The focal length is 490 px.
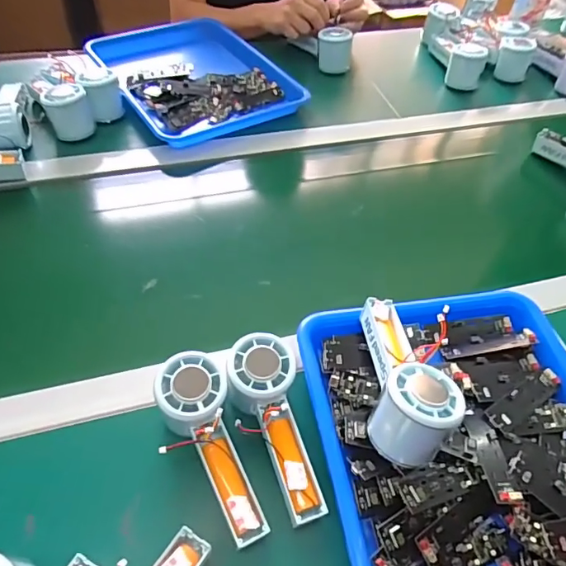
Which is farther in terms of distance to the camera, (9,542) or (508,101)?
(508,101)

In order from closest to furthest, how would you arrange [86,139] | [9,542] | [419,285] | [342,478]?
[342,478]
[9,542]
[86,139]
[419,285]

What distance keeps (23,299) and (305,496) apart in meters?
1.258

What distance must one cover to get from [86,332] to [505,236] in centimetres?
118.9

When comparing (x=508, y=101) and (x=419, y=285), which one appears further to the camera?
(x=419, y=285)

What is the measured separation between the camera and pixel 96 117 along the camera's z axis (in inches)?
27.45

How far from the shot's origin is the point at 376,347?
0.423 meters

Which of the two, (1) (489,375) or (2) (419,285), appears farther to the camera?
(2) (419,285)

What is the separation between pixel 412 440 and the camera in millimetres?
373

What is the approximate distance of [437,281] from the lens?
1509mm

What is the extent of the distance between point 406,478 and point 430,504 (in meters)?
0.024

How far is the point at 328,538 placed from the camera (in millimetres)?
376

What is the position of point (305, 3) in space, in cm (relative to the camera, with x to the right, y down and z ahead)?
(3.8, -46.6, 80.9)

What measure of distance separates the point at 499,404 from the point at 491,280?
1024mm

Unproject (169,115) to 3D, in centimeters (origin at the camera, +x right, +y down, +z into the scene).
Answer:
(-16.7, -24.6, 71.2)

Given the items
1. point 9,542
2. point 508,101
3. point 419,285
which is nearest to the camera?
point 9,542

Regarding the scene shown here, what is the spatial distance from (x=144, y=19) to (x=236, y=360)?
2389 mm

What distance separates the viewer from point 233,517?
35.6cm

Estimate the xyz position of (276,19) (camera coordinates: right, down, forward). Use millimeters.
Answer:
(-11, -456, 840)

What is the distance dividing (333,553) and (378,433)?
0.320ft

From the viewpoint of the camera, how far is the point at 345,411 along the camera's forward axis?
0.427 m

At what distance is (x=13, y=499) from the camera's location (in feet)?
1.400

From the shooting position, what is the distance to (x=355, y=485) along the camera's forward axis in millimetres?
380
